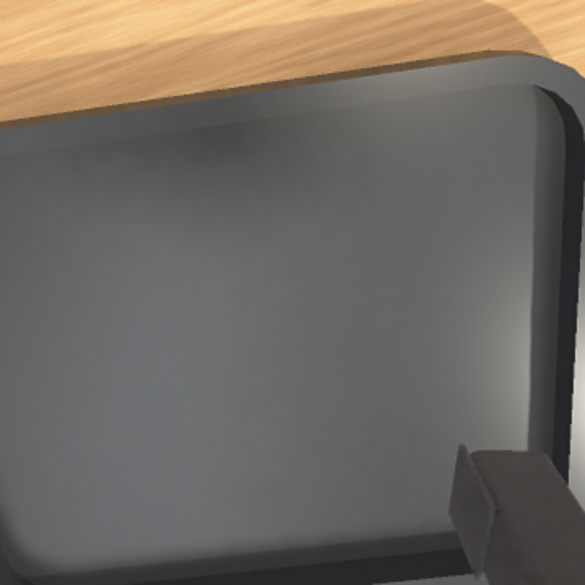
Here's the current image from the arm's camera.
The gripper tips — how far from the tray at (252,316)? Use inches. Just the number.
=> 4.1
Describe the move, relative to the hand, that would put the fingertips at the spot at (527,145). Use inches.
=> 3.2 right, 1.3 up and 4.0 forward
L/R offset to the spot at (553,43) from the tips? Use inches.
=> 3.4 right
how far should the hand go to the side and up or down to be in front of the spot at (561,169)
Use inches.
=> 3.6 right and 1.0 up
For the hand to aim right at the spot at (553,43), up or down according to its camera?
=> up
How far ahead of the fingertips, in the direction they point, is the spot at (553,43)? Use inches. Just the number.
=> 4.1
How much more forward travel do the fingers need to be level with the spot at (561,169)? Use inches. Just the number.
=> 4.0
